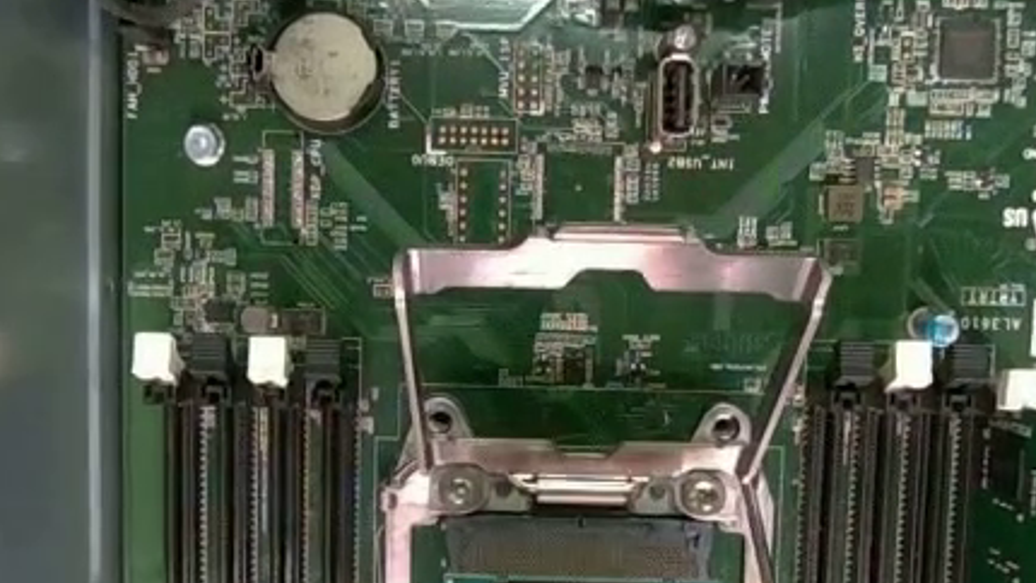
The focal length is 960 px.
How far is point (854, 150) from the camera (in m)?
0.184
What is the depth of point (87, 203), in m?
0.176
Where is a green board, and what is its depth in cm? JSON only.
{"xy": [890, 143], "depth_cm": 18.4}
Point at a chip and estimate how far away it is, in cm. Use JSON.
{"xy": [969, 39], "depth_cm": 18.2}
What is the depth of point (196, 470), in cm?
18.4
